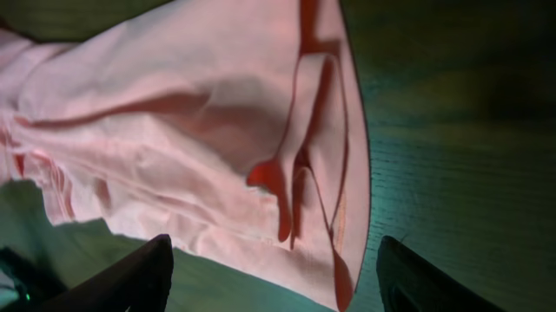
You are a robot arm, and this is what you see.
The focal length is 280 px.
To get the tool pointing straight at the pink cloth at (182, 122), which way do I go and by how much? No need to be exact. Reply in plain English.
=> 6 centimetres to the left and 1 centimetre up in the end effector's frame.
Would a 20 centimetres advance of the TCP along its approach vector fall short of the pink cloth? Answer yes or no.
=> No
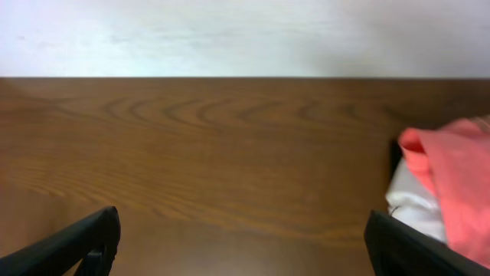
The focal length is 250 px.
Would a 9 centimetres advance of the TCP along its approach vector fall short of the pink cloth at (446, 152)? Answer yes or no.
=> Yes
